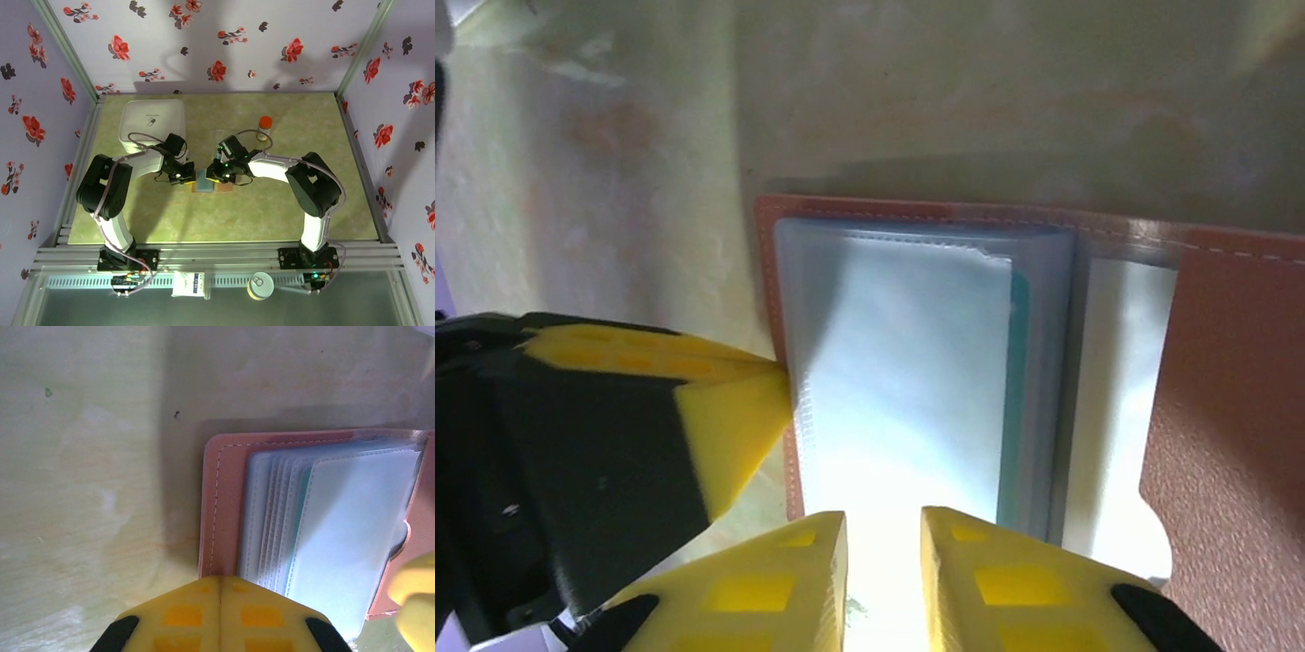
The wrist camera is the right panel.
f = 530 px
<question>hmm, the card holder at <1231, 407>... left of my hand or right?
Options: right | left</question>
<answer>right</answer>
